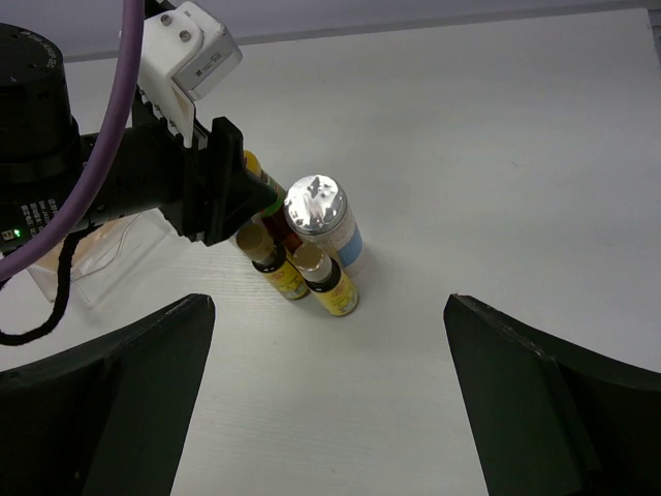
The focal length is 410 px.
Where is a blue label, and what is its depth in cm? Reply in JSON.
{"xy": [349, 252], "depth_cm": 41.9}
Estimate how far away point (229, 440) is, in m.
0.445
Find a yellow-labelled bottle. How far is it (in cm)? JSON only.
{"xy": [266, 253], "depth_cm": 37.2}
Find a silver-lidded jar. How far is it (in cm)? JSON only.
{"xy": [317, 211], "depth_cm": 35.9}
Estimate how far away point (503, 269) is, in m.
0.450
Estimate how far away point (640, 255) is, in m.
0.424
